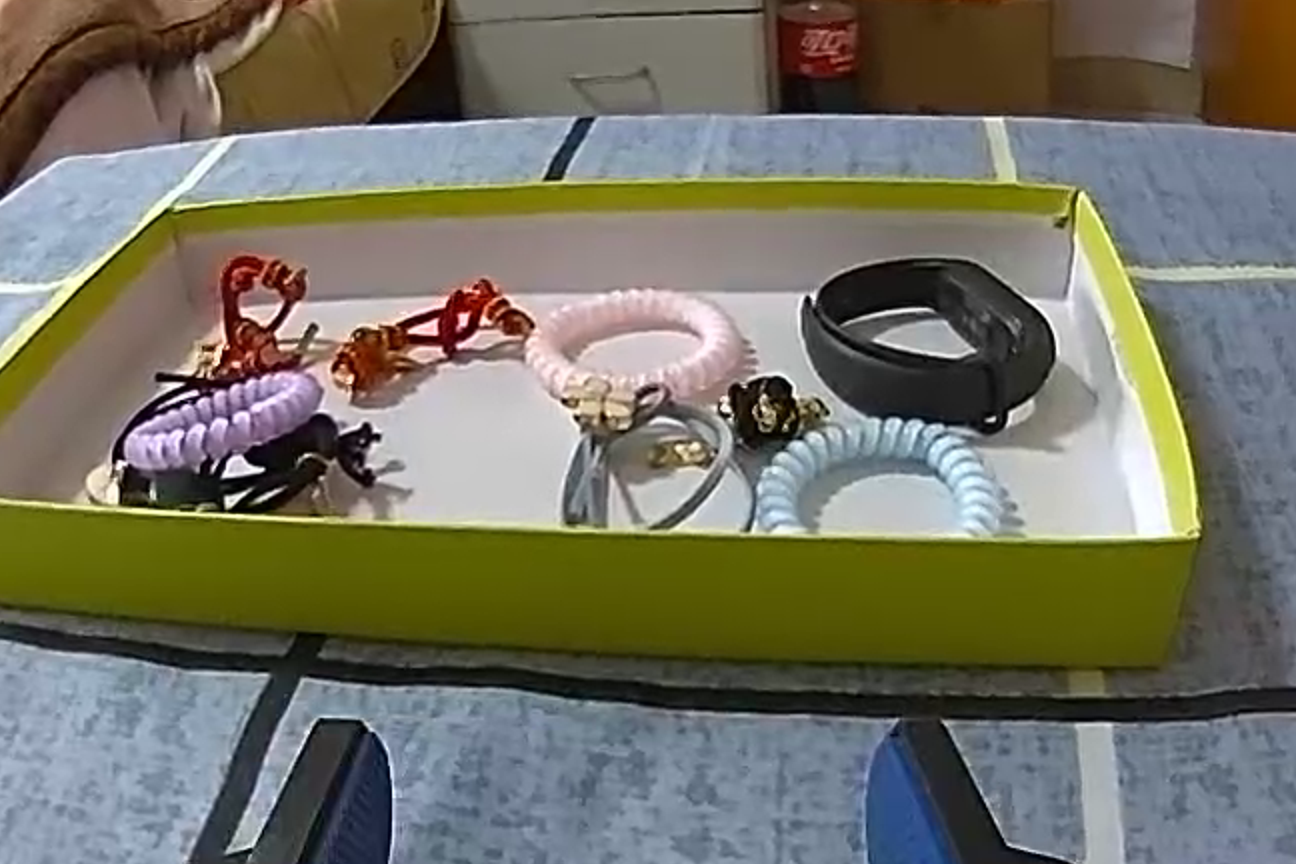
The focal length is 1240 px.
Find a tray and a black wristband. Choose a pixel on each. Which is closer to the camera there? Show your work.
Tray: at (467, 551), depth: about 22.2 cm
Black wristband: at (979, 389), depth: about 27.3 cm
Depths: 22.2 < 27.3
Closer: tray
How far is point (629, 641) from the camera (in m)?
0.23
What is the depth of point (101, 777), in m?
0.22
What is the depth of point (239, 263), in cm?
32.8
